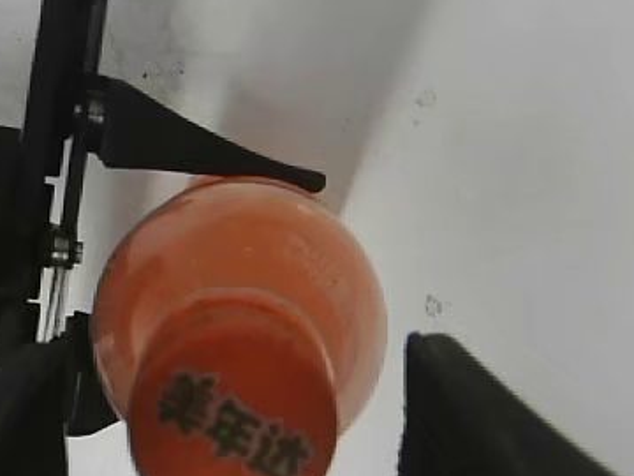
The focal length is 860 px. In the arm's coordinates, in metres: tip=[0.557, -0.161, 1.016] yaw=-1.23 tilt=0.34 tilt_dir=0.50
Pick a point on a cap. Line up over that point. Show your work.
Cap: pixel (233, 427)
Where the gripper would land: (237, 409)
Gap right in the image: about 0.000 m
Gap up in the image: about 0.002 m
Image right, in the arm's axes = (cos(yaw), sin(yaw)) = (cos(-1.23), sin(-1.23)) = (0.334, -0.942)
Image up, in the arm's axes = (-sin(yaw), cos(yaw)) = (0.942, 0.334)
Move = gap right * image right + gap up * image up = 0.000 * (0.334, -0.942) + 0.002 * (0.942, 0.334) = (0.002, 0.001) m
New position = tip + move = (0.557, -0.161) + (0.002, 0.001) = (0.559, -0.160) m
Distance to move = sqrt(0.002^2 + 0.001^2) = 0.002 m
Already lined up (within 0.02 m)? 0.002 < 0.02, so yes
